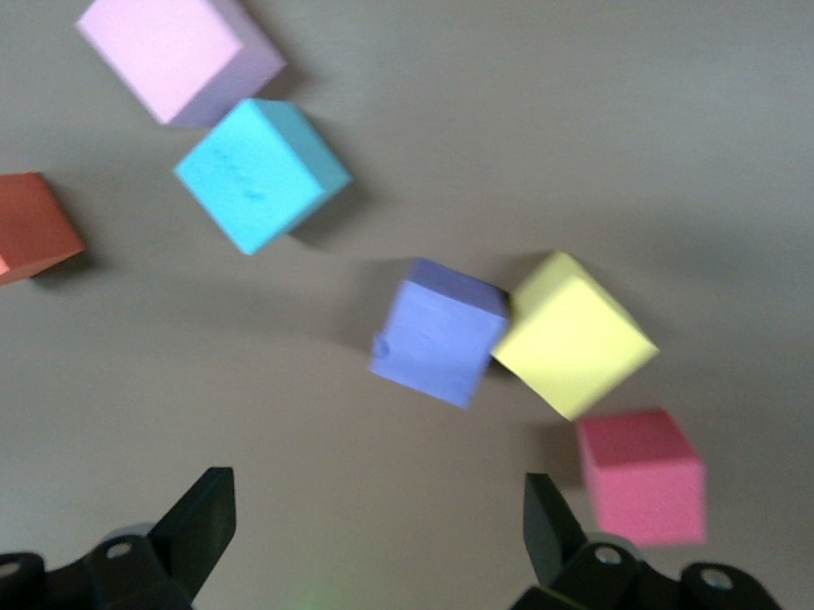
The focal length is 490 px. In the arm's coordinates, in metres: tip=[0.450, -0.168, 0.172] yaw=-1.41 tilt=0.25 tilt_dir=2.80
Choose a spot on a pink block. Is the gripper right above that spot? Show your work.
Pink block: pixel (191, 57)
Going straight down, the gripper lands at: (419, 353)
Gap right in the image: about -0.111 m
Gap up in the image: about 0.158 m
Image right, in the arm's axes = (cos(yaw), sin(yaw)) = (cos(-1.41), sin(-1.41)) = (0.160, -0.987)
Image up, in the arm's axes = (-sin(yaw), cos(yaw)) = (0.987, 0.160)
Move = gap right * image right + gap up * image up = -0.111 * (0.160, -0.987) + 0.158 * (0.987, 0.160) = (0.138, 0.135) m
Target = tip + move = (0.450, -0.168) + (0.138, 0.135) = (0.588, -0.033) m
Distance to move = sqrt(0.138^2 + 0.135^2) = 0.193 m
Lined up (within 0.02 m)? 0.193 >= 0.02, so no
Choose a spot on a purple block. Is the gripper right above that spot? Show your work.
Purple block: pixel (448, 320)
Going straight down, the gripper lands at: (419, 353)
Gap right in the image: about 0.016 m
Gap up in the image: about 0.020 m
Image right, in the arm's axes = (cos(yaw), sin(yaw)) = (cos(-1.41), sin(-1.41)) = (0.160, -0.987)
Image up, in the arm's axes = (-sin(yaw), cos(yaw)) = (0.987, 0.160)
Move = gap right * image right + gap up * image up = 0.016 * (0.160, -0.987) + 0.020 * (0.987, 0.160) = (0.022, -0.013) m
Target = tip + move = (0.450, -0.168) + (0.022, -0.013) = (0.472, -0.181) m
Distance to move = sqrt(0.022^2 + (-0.013)^2) = 0.026 m
Lined up (within 0.02 m)? 0.026 >= 0.02, so no
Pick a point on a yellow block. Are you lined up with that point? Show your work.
Yellow block: pixel (572, 343)
Going straight down, the gripper lands at: (419, 353)
Gap right in the image: about 0.084 m
Gap up in the image: about 0.008 m
Image right, in the arm's axes = (cos(yaw), sin(yaw)) = (cos(-1.41), sin(-1.41)) = (0.160, -0.987)
Image up, in the arm's axes = (-sin(yaw), cos(yaw)) = (0.987, 0.160)
Move = gap right * image right + gap up * image up = 0.084 * (0.160, -0.987) + 0.008 * (0.987, 0.160) = (0.021, -0.082) m
Target = tip + move = (0.450, -0.168) + (0.021, -0.082) = (0.471, -0.250) m
Distance to move = sqrt(0.021^2 + (-0.082)^2) = 0.085 m
Lined up (within 0.02 m)? 0.085 >= 0.02, so no
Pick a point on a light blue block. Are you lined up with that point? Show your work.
Light blue block: pixel (263, 170)
Going straight down, the gripper lands at: (419, 353)
Gap right in the image: about -0.080 m
Gap up in the image: about 0.102 m
Image right, in the arm's axes = (cos(yaw), sin(yaw)) = (cos(-1.41), sin(-1.41)) = (0.160, -0.987)
Image up, in the arm's axes = (-sin(yaw), cos(yaw)) = (0.987, 0.160)
Move = gap right * image right + gap up * image up = -0.080 * (0.160, -0.987) + 0.102 * (0.987, 0.160) = (0.088, 0.095) m
Target = tip + move = (0.450, -0.168) + (0.088, 0.095) = (0.538, -0.073) m
Distance to move = sqrt(0.088^2 + 0.095^2) = 0.129 m
Lined up (within 0.02 m)? 0.129 >= 0.02, so no
